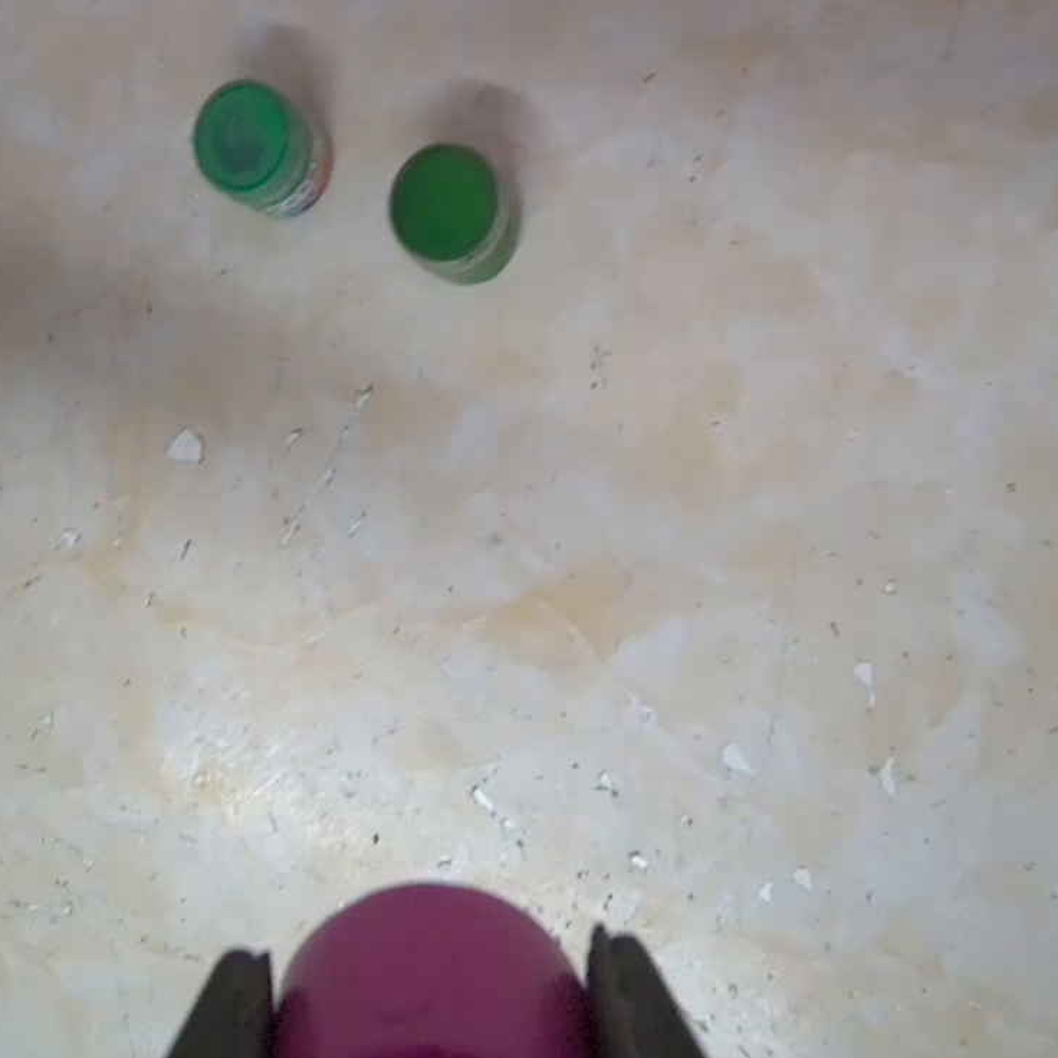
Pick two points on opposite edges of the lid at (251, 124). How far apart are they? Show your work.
Real size: about 3.1 cm
Edges: (212, 182), (275, 92)
Size in pixels = sqrt((275 - 212)^2 + (182 - 92)^2) = 110 px
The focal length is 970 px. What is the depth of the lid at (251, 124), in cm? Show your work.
Distance from the camera = focal length * real size / size in pixels = 970 * 3.1 / 110 = 27.3 cm
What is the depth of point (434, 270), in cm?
28.3
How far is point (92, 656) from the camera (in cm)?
34.5
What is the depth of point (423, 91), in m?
0.311
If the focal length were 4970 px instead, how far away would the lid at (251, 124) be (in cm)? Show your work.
Distance from the camera = focal length * real size / size in pixels = 4970 * 3.1 / 110 = 140.1 cm
